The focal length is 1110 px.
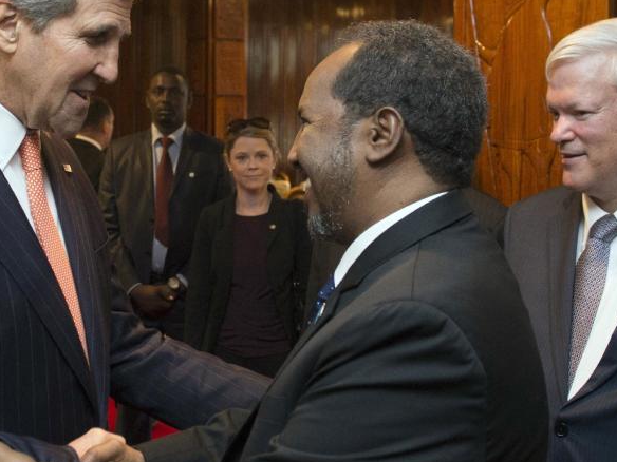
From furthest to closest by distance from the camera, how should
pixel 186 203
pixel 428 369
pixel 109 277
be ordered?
pixel 186 203 > pixel 109 277 > pixel 428 369

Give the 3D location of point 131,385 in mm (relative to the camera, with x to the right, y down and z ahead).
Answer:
(-350, 306, 2177)

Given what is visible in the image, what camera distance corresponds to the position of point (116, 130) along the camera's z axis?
40.4 ft

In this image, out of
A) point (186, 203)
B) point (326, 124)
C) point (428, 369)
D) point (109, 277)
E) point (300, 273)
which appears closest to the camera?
point (428, 369)

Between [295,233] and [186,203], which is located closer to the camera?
[295,233]

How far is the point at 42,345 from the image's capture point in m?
1.71

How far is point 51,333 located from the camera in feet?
5.62

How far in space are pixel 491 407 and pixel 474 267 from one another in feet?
0.62

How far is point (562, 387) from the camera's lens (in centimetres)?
221

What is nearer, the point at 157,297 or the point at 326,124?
the point at 326,124

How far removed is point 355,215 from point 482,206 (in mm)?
1655

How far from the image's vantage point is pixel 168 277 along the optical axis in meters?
5.58

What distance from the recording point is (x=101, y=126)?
248 inches

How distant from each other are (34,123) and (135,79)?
34.9 feet

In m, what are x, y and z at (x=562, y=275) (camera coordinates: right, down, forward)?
(0.53, 0.09, 2.35)

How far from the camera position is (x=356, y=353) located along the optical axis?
1.37 metres

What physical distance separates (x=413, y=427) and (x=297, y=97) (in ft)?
37.8

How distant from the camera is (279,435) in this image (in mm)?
1406

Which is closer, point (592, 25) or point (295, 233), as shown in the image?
point (592, 25)

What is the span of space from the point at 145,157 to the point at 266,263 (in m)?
1.25

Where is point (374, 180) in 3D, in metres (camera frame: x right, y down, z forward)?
(0.09, -0.07, 1.56)

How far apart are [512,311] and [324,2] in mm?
11702

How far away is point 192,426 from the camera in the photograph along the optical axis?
2107mm
